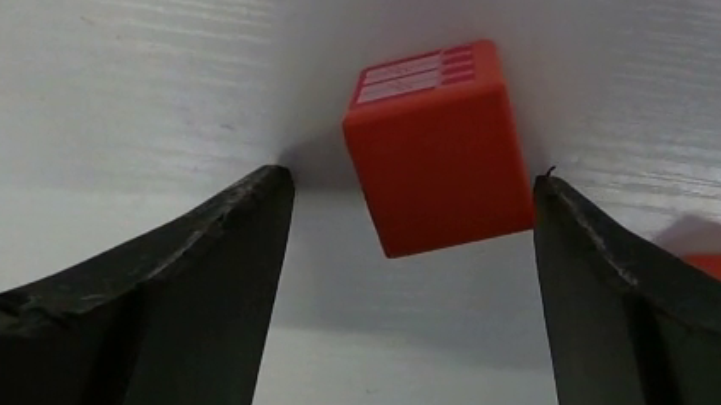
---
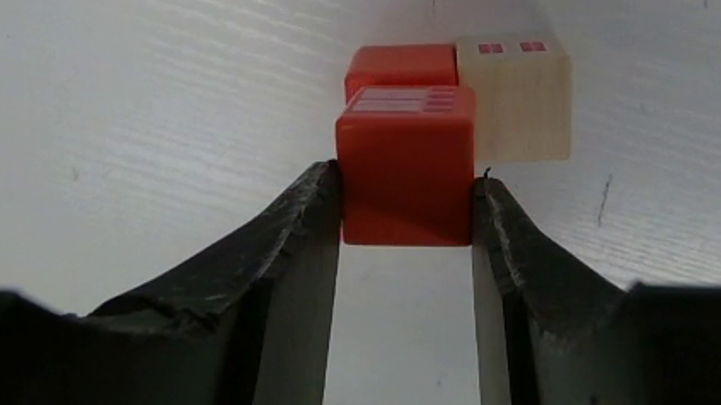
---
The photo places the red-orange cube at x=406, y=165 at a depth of 14.4 centimetres.
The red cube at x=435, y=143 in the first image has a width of 3.1 centimetres.
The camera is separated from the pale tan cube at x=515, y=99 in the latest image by 17.7 centimetres.
